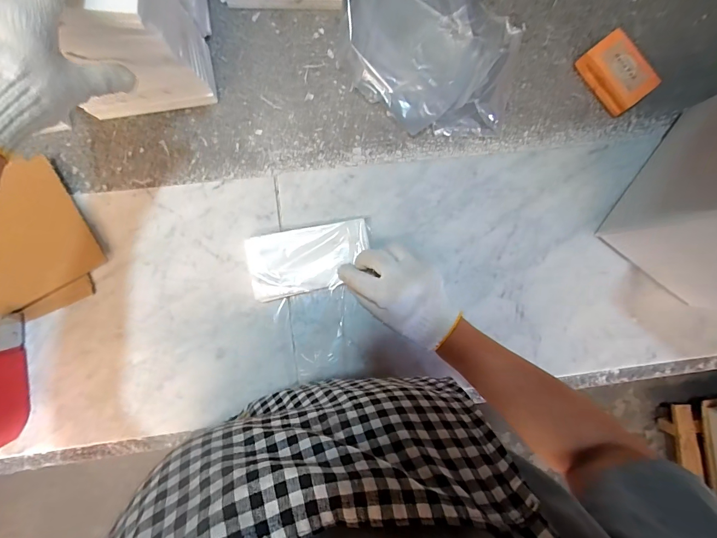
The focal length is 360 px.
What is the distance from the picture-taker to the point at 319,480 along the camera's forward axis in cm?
17.7

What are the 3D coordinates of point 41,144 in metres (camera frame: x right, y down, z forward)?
(-0.395, -0.155, 0.449)

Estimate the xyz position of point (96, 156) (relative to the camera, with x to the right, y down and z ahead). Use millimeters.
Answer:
(-333, -142, 458)

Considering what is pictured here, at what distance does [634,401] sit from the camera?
1.354 metres

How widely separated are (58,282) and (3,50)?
28.1cm

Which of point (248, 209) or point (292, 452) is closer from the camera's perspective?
point (292, 452)

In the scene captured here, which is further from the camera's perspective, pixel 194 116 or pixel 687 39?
pixel 687 39

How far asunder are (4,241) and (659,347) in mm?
825

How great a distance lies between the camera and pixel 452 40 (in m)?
0.482

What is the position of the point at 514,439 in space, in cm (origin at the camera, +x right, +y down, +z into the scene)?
(15.9, 17.3, 36.7)

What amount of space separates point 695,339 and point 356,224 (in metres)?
0.499

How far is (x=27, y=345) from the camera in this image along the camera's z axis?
43.2 cm

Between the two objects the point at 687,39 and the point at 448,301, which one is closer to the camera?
the point at 448,301

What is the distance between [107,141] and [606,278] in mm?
680

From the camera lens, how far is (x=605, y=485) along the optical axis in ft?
0.813

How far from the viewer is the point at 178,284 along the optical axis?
1.471 feet

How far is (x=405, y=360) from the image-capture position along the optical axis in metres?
0.470

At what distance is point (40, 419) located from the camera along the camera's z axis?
43.2 centimetres

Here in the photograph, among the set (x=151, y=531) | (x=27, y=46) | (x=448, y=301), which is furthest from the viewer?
(x=448, y=301)

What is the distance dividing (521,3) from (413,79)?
0.206 meters

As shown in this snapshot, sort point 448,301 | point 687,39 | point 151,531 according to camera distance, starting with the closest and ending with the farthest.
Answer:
point 151,531 < point 448,301 < point 687,39

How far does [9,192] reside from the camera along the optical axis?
15.96 inches

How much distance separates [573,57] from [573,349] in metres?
0.411
